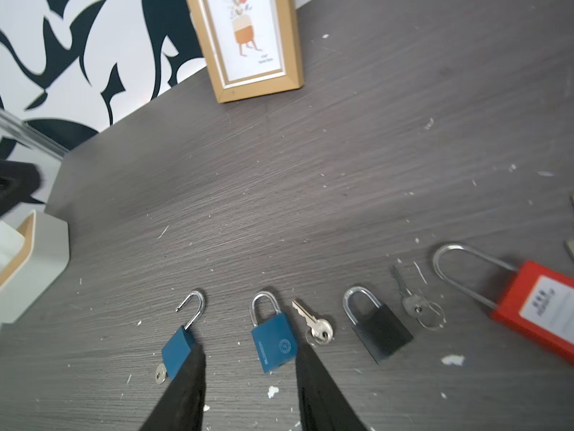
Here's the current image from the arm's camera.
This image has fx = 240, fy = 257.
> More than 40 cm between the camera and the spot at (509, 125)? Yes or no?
No
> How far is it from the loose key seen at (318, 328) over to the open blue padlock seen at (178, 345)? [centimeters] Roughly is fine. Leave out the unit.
15
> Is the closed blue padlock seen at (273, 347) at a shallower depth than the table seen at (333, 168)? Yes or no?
Yes
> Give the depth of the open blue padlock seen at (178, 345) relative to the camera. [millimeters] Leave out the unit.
239
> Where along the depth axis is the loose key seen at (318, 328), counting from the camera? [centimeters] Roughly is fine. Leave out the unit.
21
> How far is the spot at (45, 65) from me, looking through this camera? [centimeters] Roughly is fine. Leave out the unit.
45
